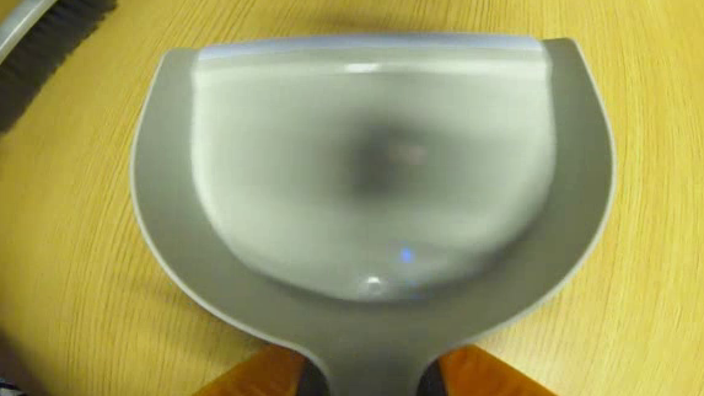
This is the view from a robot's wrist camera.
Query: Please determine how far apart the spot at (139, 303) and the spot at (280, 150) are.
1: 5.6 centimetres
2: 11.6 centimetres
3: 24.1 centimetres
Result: 2
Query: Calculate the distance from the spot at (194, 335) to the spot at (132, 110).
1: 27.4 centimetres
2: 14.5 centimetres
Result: 2
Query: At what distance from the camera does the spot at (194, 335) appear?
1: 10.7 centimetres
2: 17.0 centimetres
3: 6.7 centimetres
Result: 2
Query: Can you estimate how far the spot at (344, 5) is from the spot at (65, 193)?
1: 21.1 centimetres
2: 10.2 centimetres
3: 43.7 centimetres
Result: 1
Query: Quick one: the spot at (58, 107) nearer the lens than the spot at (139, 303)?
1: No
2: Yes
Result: 1
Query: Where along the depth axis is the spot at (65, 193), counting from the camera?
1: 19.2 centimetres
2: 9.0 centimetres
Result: 1
